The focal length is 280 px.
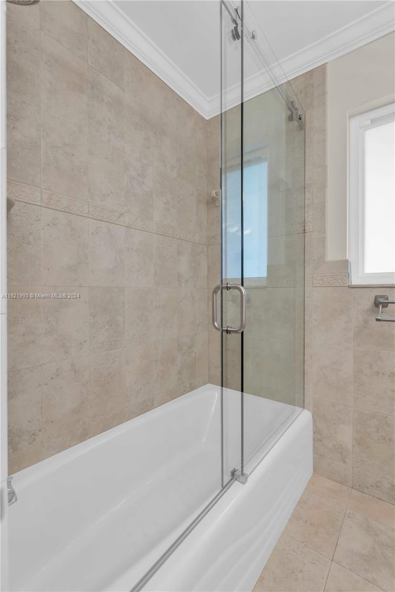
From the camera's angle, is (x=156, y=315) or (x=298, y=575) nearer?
(x=298, y=575)

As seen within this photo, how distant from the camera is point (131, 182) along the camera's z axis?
1605 millimetres

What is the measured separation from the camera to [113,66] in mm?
1502

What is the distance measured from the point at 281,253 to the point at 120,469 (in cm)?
138

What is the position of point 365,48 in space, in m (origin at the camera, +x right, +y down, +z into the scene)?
(0.93, -1.37, 1.58)

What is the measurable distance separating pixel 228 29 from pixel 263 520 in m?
1.97

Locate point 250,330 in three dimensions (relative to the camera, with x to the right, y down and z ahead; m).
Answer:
(0.23, 0.15, 1.25)

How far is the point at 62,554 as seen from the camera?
3.58ft

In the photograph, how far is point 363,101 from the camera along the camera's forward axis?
1.58 metres

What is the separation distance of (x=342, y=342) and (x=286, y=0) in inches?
72.6

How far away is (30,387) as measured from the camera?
1.18m

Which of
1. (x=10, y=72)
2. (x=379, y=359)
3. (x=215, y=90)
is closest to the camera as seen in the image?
(x=10, y=72)

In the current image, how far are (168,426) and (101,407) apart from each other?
0.46 m

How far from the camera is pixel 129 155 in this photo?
62.7 inches

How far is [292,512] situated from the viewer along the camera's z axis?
1445 millimetres

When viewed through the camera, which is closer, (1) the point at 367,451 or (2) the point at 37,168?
(2) the point at 37,168

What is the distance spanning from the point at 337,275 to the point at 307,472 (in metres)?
1.17

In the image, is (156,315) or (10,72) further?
(156,315)

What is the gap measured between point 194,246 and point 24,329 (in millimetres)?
1267

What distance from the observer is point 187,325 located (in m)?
2.05

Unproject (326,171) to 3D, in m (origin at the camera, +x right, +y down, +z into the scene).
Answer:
(0.77, -0.74, 1.71)

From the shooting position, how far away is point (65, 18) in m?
1.29

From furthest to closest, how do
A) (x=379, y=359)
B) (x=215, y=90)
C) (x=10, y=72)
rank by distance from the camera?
(x=215, y=90), (x=379, y=359), (x=10, y=72)
